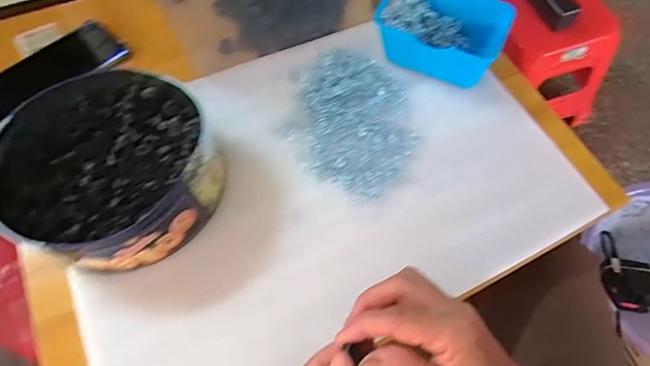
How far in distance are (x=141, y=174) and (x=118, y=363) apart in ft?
0.586

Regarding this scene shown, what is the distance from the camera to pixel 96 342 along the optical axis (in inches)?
16.81

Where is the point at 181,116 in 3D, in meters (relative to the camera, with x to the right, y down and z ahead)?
(-0.150, -0.071, 0.508)

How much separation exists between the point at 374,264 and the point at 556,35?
2.564 ft

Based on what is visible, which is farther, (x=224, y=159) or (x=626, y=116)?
(x=626, y=116)

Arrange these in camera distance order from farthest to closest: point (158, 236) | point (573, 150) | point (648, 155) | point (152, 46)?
1. point (648, 155)
2. point (152, 46)
3. point (573, 150)
4. point (158, 236)

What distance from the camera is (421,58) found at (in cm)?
53.2

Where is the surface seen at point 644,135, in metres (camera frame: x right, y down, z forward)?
(0.834, -0.124, 1.049)

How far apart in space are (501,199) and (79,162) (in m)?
0.441

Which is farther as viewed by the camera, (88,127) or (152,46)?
(152,46)

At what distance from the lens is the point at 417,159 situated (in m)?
0.499

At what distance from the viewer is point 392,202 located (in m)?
0.475

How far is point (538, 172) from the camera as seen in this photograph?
47.2cm

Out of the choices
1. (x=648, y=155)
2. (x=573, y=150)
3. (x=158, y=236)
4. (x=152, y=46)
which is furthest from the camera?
(x=648, y=155)

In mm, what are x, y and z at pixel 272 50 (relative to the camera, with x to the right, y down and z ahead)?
(-65, -175, 603)

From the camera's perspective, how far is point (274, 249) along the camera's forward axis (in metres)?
0.464

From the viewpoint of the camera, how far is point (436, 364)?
26.0cm

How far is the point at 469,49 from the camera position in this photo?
1.835 feet

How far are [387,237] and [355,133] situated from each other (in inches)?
4.98

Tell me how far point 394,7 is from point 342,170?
8.35 inches

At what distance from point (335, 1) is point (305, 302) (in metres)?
0.417

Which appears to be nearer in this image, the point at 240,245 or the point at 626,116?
the point at 240,245

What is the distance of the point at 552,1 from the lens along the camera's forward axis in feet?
2.842
